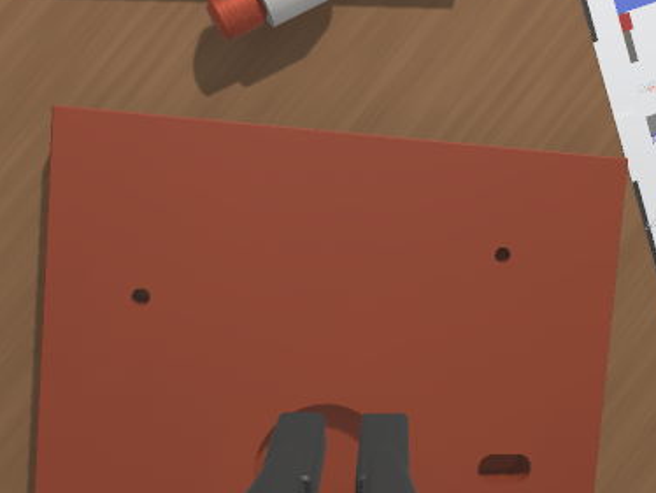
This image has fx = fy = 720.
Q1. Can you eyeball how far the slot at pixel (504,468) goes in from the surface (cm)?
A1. 1.0 cm

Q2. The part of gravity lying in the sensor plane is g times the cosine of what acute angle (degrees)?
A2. 80 degrees

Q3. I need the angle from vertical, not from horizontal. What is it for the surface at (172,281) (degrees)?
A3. 90 degrees

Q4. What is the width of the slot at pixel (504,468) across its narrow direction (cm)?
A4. 0.9 cm

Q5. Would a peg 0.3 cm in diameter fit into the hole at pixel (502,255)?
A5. yes

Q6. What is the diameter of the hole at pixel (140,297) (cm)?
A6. 0.5 cm

